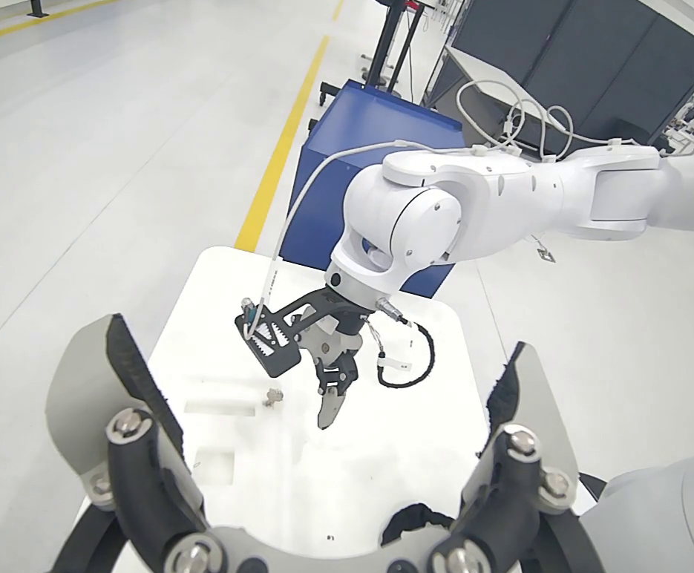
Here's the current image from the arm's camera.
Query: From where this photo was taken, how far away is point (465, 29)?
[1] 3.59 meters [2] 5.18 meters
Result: 1
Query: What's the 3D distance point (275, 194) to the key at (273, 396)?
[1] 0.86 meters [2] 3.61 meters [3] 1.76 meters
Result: 3
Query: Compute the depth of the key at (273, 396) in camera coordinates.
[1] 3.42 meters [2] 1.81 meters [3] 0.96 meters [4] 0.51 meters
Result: 4
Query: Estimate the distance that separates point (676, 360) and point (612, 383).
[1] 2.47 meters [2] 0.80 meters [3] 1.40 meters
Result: 2
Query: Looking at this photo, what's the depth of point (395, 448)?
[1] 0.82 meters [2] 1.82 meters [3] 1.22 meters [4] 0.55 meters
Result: 4
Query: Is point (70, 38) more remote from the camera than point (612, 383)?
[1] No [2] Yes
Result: 2
